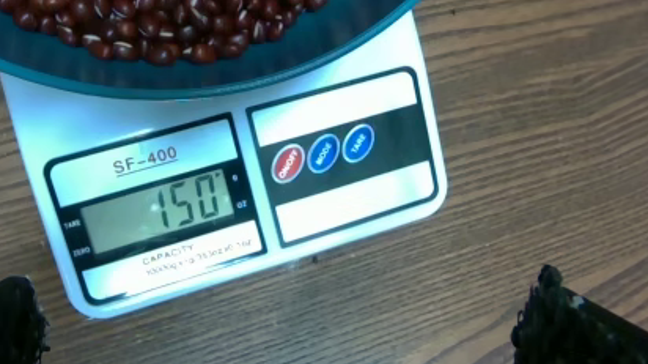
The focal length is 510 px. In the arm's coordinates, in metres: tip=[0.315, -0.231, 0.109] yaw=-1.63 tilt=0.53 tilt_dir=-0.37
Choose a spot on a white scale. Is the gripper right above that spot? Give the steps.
White scale: at (197, 191)
Going straight down, the gripper lands at: (241, 228)
Error right in the picture ~ -0.017 m
Error up in the picture ~ 0.014 m
Picture right, in the arm's axes = (cos(yaw), sin(yaw)) = (cos(-1.63), sin(-1.63)) = (-0.059, -0.998)
Picture up, in the arm's axes = (-sin(yaw), cos(yaw)) = (0.998, -0.059)
Move = error right * picture right + error up * picture up = -0.017 * (-0.059, -0.998) + 0.014 * (0.998, -0.059) = (0.015, 0.016) m
Goal = tip + move = (0.315, -0.231) + (0.015, 0.016) = (0.330, -0.215) m
Distance to move = sqrt(0.015**2 + 0.016**2) = 0.022 m
Lined up (within 0.02 m)? 0.022 >= 0.02, so no
